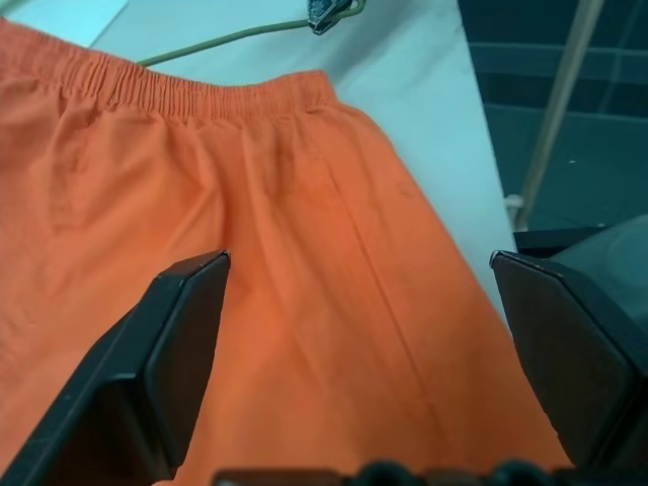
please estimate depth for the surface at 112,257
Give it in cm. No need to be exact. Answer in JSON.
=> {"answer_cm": 19}
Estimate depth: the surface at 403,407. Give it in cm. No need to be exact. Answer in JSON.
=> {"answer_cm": 14}
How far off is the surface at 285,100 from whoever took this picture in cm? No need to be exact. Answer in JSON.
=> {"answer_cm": 25}
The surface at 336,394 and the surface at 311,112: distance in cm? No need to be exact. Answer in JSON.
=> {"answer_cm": 17}
